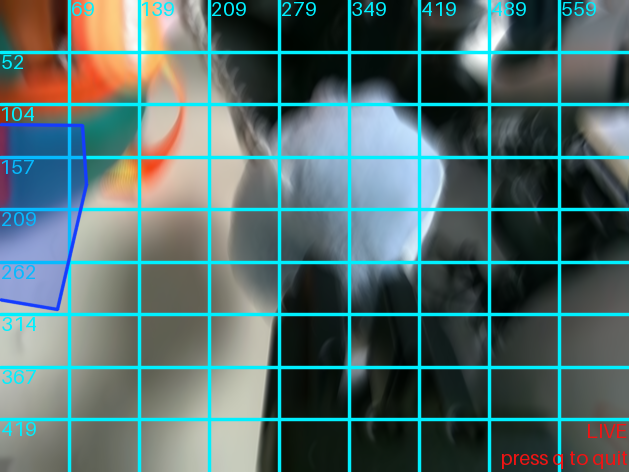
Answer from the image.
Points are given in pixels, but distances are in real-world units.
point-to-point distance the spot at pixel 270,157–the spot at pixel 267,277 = 1.6 inches.
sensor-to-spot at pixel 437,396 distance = 3.1 inches.
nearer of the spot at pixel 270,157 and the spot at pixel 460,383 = The spot at pixel 460,383.
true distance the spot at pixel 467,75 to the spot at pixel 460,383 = 10.8 inches.
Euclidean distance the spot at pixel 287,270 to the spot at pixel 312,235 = 0.7 inches.
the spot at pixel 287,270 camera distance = 5.0 inches.
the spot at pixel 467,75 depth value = 11.5 inches.
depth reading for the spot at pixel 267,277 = 5.2 inches.
